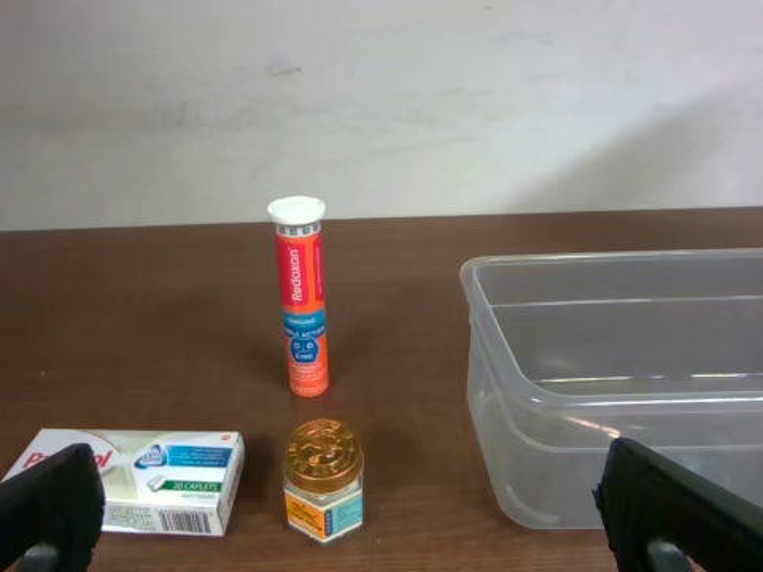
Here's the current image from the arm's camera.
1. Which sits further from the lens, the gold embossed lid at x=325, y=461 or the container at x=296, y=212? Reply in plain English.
It's the container.
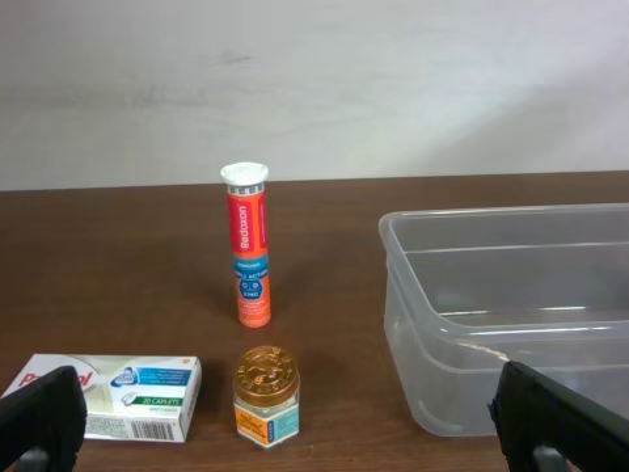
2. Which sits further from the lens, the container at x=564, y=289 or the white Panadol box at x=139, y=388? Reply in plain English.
It's the container.
